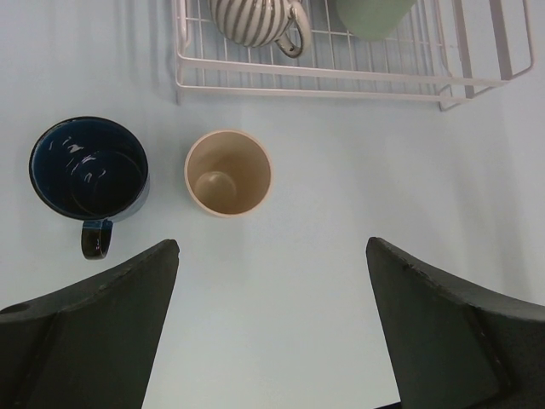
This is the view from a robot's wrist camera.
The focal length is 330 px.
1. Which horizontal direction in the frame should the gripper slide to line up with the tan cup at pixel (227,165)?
left
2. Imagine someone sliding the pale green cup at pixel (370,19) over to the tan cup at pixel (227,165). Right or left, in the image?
left
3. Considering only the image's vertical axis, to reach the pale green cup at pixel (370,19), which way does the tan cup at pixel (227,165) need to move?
up
